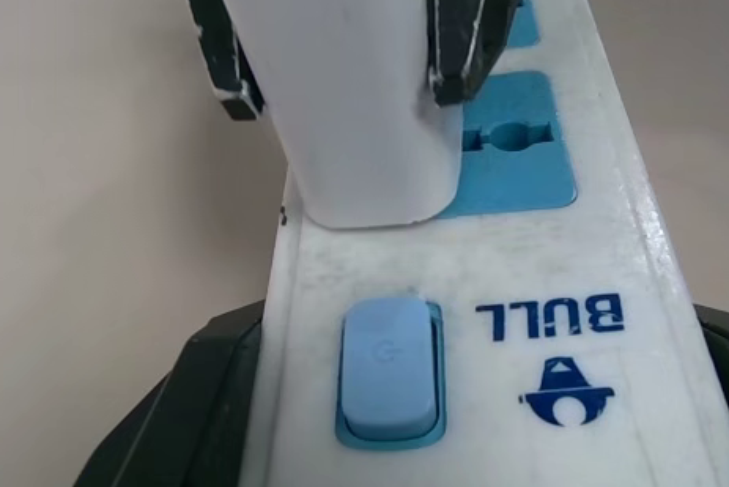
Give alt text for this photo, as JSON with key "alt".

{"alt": "A black gripper and a white object at a white power strip with blue sockets, a blue switch and an upside-down BULL logo"}

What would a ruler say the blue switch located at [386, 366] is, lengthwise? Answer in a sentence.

It measures roughly 1.9 centimeters.

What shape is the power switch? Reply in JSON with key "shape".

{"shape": "rounded rectangle"}

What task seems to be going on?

Plugging in or unplugging a charger

